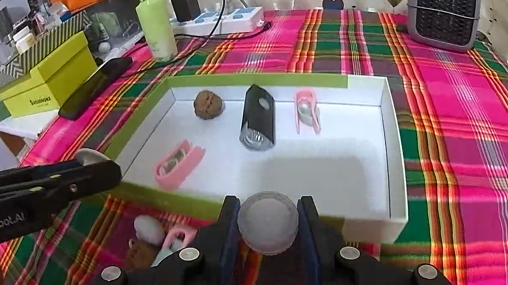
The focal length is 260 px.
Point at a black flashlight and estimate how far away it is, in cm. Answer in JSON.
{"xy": [258, 123], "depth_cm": 21.9}
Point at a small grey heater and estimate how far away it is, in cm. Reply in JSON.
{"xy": [444, 7], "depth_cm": 27.6}
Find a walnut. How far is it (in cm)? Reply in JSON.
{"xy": [141, 255], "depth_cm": 14.8}
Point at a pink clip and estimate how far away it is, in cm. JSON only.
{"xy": [174, 233], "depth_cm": 16.1}
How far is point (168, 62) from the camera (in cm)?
40.5
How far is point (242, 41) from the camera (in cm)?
41.0
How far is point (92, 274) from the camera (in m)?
0.158
